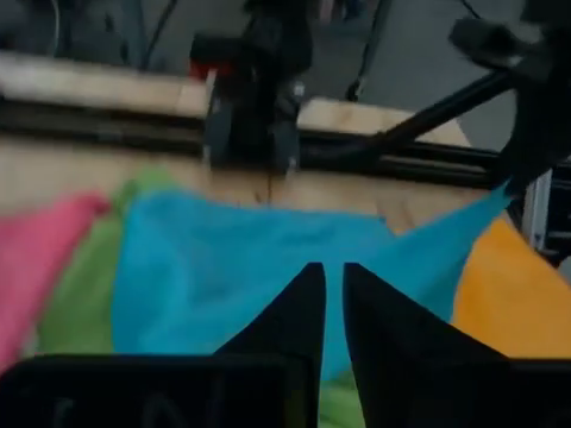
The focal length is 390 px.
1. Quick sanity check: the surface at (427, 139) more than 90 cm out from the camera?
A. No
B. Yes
A.
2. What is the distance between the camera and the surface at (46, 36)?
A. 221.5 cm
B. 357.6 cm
A.
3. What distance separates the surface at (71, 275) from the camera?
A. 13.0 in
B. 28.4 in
A.
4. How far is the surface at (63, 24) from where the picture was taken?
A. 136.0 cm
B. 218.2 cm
B.
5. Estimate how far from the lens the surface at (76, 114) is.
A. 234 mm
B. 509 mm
B.
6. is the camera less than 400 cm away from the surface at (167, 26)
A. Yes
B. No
A.
